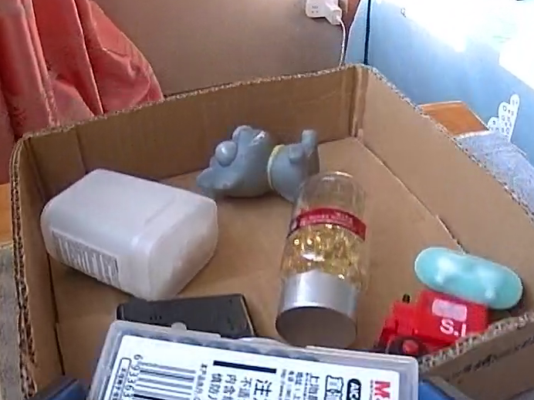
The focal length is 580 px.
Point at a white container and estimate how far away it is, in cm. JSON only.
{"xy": [140, 236], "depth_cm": 28.5}
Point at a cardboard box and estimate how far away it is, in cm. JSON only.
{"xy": [427, 192], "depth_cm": 36.3}
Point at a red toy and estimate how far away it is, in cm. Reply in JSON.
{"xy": [418, 327], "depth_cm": 26.2}
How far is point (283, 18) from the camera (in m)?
1.443
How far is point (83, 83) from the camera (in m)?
1.030
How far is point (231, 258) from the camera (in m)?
0.340
